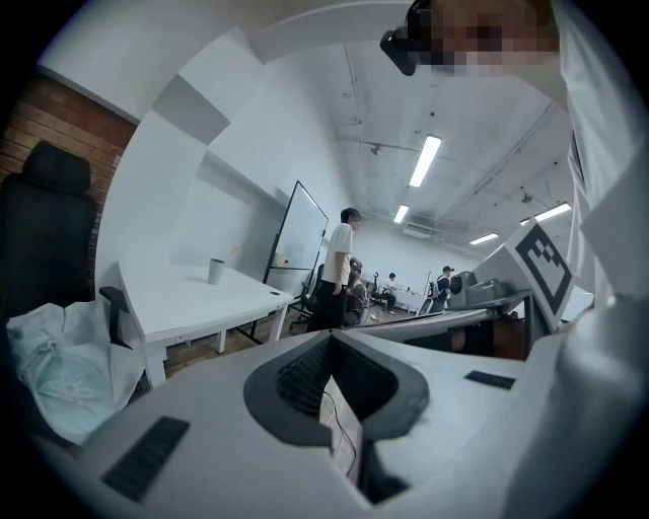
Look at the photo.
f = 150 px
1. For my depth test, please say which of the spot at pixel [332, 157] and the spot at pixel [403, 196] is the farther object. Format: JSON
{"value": "spot at pixel [403, 196]"}
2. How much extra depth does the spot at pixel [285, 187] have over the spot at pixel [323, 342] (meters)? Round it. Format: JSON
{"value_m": 1.4}
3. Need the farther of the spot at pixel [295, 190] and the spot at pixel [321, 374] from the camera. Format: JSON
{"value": "spot at pixel [295, 190]"}
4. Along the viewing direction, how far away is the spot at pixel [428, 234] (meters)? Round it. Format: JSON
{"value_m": 4.6}
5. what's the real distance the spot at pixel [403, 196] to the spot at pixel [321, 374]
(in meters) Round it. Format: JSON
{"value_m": 4.5}
